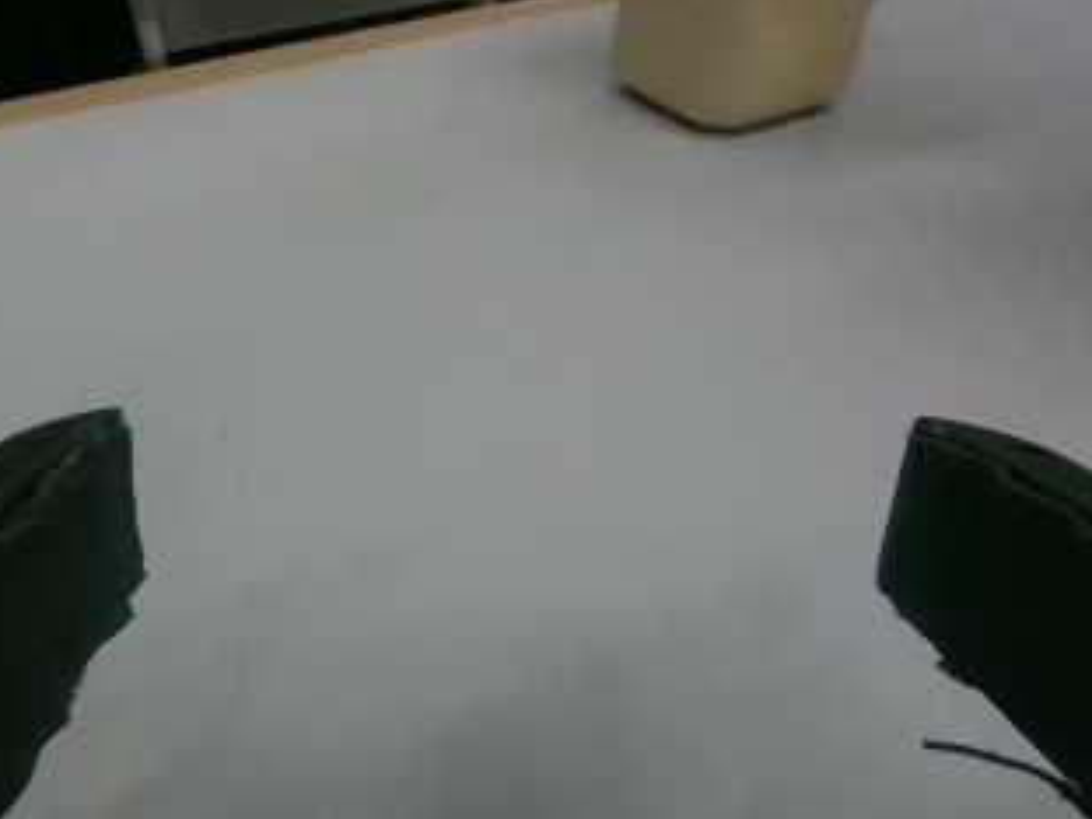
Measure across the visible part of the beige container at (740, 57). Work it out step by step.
Real size ≈ 9.7 cm
Edges: (614, 61), (855, 61)
Apparent size = 855 - 614 = 241 px
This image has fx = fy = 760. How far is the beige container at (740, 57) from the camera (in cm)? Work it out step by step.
Depth = focal length * real size / apparent size = 760 * 9.7 / 241 = 30.6 cm
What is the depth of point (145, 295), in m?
0.242
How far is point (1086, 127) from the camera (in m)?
0.307
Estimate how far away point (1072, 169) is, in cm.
28.2
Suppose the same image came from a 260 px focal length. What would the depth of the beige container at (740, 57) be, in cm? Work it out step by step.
Depth = focal length * real size / apparent size = 260 * 9.7 / 241 = 10.5 cm
